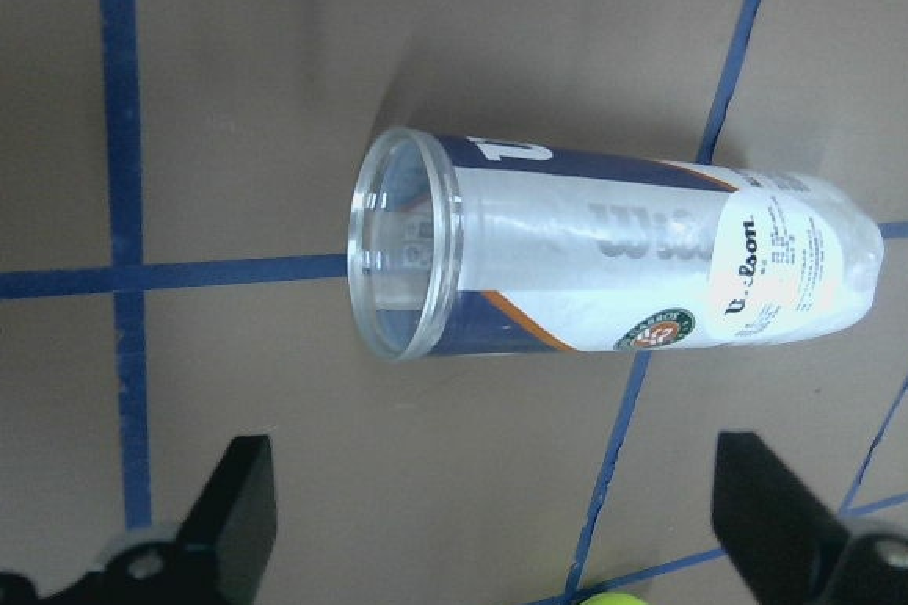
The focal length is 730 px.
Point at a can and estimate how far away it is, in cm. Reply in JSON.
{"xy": [615, 267], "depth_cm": 23.7}
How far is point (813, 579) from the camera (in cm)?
10.6
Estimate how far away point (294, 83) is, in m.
0.243
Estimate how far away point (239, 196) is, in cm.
25.3
